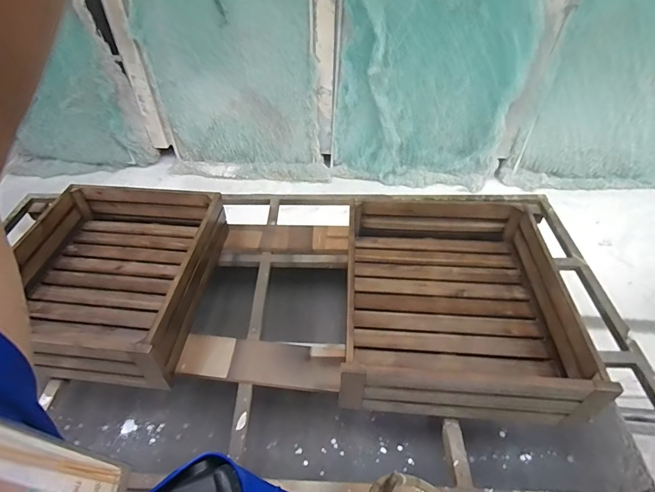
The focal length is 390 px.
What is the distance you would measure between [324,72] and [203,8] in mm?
686

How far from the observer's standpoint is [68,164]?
2.40m

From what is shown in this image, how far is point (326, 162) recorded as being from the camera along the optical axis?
2534mm

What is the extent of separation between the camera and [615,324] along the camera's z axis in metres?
1.07

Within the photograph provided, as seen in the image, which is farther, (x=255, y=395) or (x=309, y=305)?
(x=309, y=305)

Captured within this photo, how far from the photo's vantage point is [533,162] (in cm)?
240.6

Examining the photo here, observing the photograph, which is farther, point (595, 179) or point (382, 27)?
point (595, 179)

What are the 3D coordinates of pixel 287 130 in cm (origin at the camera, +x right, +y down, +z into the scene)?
(-24.7, -70.4, 236.8)

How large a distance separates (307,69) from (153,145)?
1145 millimetres

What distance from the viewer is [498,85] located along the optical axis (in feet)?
6.76

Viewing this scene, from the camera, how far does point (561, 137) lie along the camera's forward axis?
228.2cm

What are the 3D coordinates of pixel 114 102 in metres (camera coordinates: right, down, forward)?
(-1.266, -0.847, 2.242)

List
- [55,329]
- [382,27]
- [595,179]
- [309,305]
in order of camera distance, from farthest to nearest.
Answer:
[595,179], [382,27], [309,305], [55,329]

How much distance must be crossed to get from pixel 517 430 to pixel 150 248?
1187mm

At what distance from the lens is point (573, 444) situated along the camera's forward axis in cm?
105.4

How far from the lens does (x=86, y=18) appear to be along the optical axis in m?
1.88

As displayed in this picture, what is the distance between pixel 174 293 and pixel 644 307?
2.03 m

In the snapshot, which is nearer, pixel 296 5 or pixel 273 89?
pixel 296 5

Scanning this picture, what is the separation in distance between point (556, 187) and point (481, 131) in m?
0.65

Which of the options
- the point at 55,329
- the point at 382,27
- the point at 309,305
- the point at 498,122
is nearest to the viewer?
the point at 55,329

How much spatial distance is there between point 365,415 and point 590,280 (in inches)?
29.86

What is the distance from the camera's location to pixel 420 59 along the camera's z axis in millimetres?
2014

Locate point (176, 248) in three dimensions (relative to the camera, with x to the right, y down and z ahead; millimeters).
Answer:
(-477, 7, 1199)
